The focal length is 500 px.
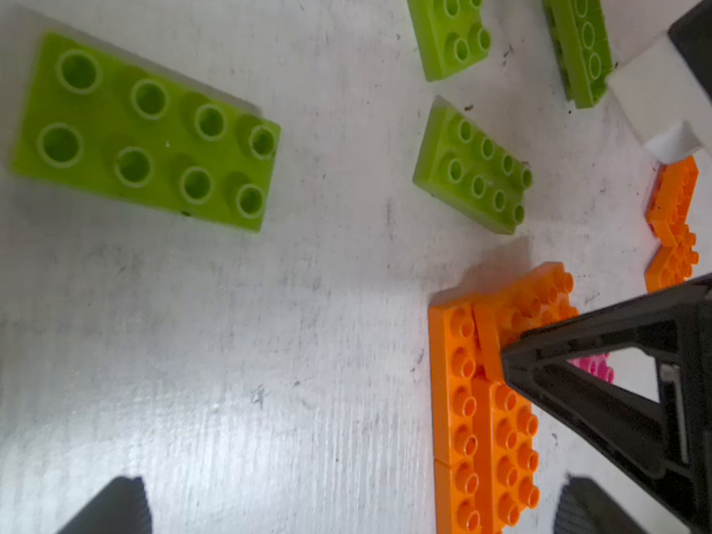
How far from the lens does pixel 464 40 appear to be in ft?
0.62

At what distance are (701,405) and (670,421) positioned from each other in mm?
25

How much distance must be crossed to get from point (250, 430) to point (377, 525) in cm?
7.5

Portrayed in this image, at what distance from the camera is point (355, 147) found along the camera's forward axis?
0.583 ft

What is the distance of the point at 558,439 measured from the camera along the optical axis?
0.30 meters

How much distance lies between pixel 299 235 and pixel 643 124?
0.387 ft

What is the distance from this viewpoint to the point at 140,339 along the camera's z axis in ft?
0.45

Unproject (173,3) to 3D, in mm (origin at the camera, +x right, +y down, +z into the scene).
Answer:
(-50, -68, 131)

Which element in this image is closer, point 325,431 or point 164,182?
point 164,182

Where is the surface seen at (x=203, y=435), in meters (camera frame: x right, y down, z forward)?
(-0.045, 0.046, 0.153)

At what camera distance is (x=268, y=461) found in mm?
169

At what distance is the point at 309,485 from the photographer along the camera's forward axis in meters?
0.18

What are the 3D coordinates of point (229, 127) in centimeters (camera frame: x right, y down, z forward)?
(-3.5, -3.6, 13.6)

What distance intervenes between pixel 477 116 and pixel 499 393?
0.12 meters

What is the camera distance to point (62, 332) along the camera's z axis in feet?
0.41

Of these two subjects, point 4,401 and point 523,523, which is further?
point 523,523

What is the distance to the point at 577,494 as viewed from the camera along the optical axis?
9.2 cm

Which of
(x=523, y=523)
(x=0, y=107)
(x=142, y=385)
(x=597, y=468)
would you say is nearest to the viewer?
(x=0, y=107)

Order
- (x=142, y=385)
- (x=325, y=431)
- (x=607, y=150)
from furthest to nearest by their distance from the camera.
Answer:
1. (x=607, y=150)
2. (x=325, y=431)
3. (x=142, y=385)

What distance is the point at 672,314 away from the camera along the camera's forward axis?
0.17 m

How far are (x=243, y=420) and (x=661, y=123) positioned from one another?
159 mm

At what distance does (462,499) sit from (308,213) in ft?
0.46

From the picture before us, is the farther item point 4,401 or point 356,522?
point 356,522
